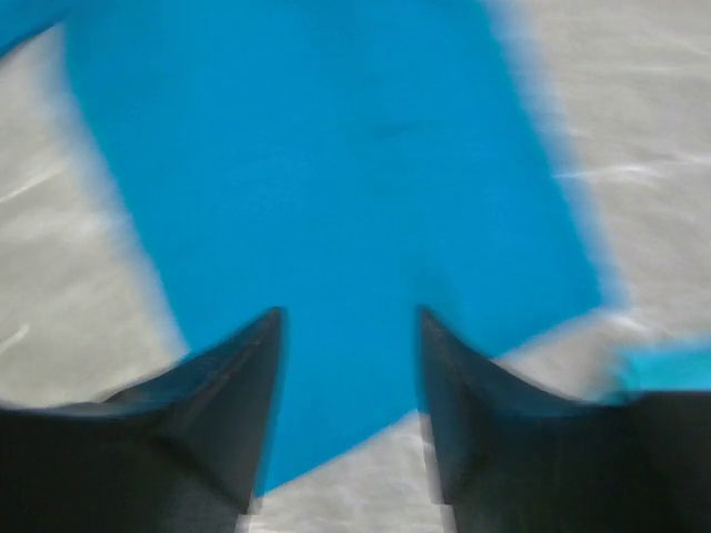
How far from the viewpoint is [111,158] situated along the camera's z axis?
12.06 inches

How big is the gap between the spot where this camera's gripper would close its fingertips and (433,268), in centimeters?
19.1

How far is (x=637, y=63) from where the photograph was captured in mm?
340

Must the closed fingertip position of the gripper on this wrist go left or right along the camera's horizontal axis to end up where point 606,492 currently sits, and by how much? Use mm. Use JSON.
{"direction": "right", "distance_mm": 28}

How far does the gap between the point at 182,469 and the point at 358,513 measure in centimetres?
31.0

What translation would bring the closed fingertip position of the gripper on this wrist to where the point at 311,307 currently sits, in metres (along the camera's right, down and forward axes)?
(-0.034, 0.013, 0.175)

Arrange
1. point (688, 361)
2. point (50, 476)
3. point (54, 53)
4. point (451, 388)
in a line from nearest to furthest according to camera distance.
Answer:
point (50, 476) < point (451, 388) < point (54, 53) < point (688, 361)

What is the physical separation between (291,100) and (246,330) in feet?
0.78

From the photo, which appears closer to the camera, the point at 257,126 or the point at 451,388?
the point at 451,388

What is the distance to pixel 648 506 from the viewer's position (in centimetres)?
3.5

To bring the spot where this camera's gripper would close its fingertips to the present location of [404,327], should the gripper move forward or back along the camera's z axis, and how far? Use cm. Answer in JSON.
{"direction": "forward", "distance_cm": 18.2}

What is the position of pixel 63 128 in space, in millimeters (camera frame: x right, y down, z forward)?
(-211, -95, 303)

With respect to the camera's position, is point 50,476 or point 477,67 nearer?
point 50,476

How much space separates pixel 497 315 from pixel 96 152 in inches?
12.47

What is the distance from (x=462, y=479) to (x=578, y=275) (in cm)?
29.9

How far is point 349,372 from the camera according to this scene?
1.080 feet

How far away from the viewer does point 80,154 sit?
0.30 m

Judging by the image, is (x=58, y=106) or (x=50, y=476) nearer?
(x=50, y=476)

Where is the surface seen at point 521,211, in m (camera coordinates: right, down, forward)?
(0.121, -0.040, 0.335)

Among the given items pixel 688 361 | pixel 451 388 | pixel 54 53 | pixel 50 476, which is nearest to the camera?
pixel 50 476

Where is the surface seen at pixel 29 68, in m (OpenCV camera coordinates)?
(-0.232, -0.136, 0.300)

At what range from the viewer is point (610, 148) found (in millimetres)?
341

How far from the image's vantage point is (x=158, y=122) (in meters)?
0.31

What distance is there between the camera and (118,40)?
303 millimetres

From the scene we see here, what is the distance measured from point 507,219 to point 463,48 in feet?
0.43

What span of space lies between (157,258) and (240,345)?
238 mm

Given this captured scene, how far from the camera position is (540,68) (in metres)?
0.33
